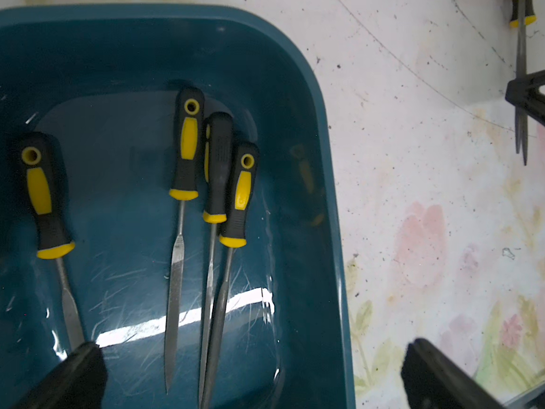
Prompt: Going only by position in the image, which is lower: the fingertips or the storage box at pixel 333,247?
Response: The fingertips.

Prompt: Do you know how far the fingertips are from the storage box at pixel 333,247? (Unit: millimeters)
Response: Approximately 75 mm.

